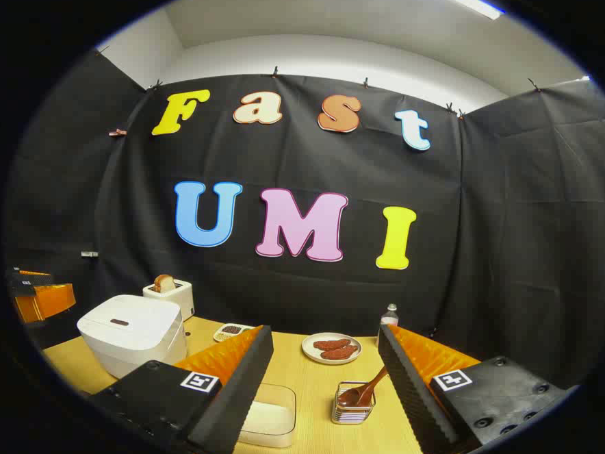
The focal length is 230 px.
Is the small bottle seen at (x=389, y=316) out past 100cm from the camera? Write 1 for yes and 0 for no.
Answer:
0
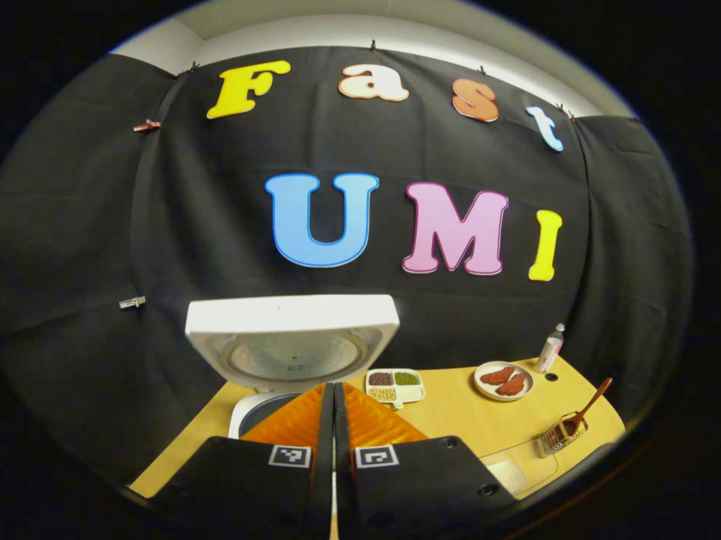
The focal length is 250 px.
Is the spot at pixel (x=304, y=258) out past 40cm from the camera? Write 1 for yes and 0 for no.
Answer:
1
